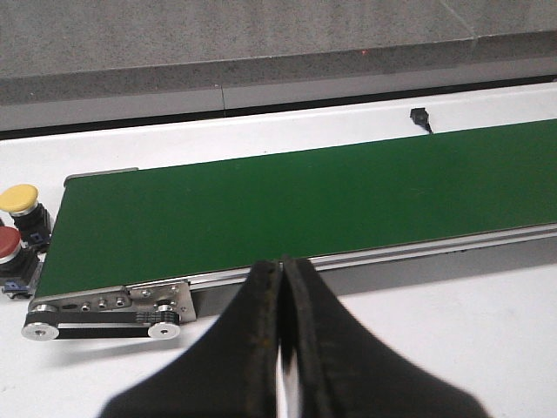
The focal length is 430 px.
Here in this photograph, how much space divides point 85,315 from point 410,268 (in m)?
0.318

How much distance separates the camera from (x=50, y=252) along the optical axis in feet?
1.300

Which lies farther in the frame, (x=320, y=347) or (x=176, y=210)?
(x=176, y=210)

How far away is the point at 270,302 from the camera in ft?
0.303

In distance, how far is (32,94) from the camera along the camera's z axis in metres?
0.589

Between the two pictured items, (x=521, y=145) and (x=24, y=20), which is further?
(x=24, y=20)

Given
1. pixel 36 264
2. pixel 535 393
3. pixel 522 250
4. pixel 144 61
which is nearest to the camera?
pixel 535 393

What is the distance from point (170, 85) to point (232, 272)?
33.8 cm

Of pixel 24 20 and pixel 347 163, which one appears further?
pixel 24 20

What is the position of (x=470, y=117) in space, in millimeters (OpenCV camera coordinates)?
(283, -107, 636)

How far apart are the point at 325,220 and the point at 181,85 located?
32.3cm

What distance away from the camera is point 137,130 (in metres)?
0.639

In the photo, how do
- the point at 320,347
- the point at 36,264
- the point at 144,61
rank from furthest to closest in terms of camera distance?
the point at 144,61 > the point at 36,264 > the point at 320,347

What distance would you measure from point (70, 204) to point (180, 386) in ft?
1.397

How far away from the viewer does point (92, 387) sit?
0.377 metres

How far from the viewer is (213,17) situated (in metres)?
0.683

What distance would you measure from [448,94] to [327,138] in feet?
0.731

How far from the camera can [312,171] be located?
1.520 feet

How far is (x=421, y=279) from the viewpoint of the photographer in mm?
447

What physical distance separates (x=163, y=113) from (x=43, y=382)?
390 mm

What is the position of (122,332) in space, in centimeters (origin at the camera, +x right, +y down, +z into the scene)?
(-13.8, 12.5, 37.8)

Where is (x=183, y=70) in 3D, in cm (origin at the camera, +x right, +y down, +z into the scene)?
(-13.3, -16.4, 59.2)

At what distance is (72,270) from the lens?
0.380 metres
